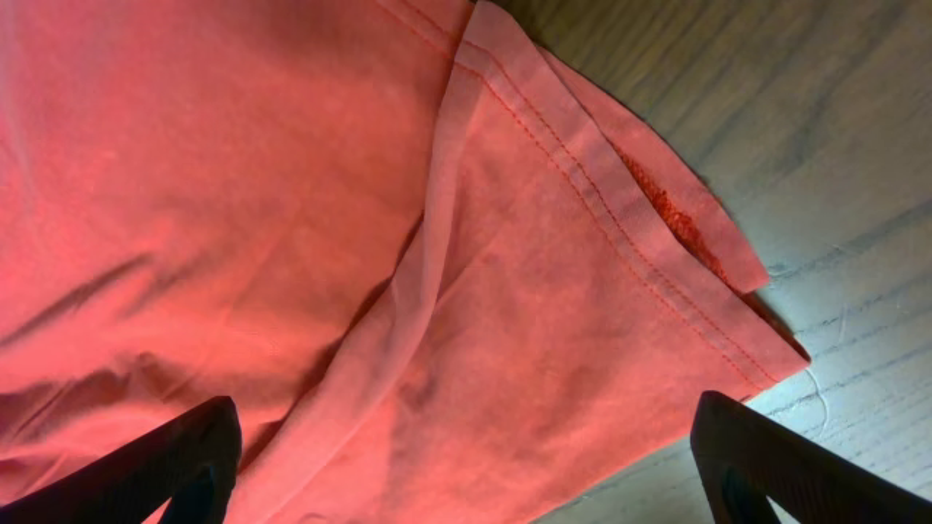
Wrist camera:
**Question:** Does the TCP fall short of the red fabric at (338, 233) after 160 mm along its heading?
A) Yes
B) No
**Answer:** B) No

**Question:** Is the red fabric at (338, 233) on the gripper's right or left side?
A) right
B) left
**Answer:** B) left

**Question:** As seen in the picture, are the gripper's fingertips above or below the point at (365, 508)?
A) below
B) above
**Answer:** B) above

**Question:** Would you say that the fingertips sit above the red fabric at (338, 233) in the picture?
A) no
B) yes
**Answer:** A) no

